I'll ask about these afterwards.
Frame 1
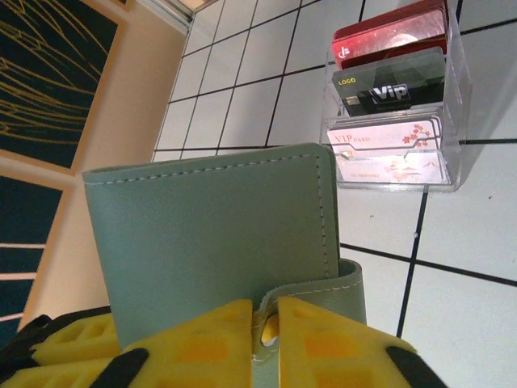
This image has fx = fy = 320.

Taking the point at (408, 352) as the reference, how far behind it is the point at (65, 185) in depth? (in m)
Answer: approx. 0.540 m
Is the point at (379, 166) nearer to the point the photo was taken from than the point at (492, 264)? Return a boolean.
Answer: false
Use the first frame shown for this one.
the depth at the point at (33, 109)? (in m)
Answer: approx. 0.557 m
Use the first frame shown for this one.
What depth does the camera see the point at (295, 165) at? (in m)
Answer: approx. 0.083 m
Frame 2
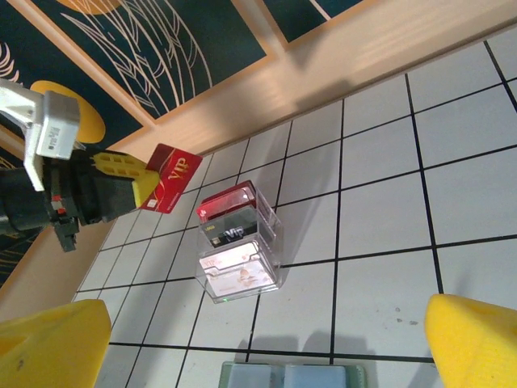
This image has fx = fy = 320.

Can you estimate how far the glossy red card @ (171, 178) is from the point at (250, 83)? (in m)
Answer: approx. 0.321 m
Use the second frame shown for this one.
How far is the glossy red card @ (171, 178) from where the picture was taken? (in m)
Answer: approx. 0.347 m
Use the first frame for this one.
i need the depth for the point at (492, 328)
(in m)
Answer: approx. 0.211 m
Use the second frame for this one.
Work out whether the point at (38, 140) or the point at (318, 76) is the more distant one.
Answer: the point at (318, 76)
